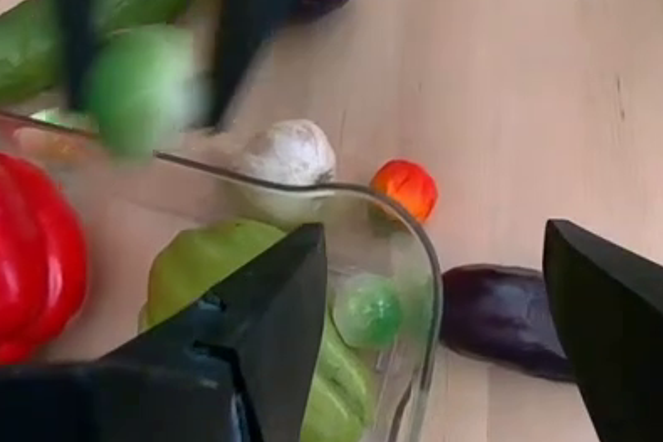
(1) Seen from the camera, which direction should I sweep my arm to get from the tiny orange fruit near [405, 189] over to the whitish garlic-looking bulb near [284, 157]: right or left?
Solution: Left.
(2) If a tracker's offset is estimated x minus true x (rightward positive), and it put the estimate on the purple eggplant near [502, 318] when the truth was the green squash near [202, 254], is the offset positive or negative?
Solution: Positive.
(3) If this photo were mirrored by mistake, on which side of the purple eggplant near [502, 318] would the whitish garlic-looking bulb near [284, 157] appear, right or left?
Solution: Right.
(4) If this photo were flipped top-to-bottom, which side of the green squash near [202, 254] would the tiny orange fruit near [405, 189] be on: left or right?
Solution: Right.
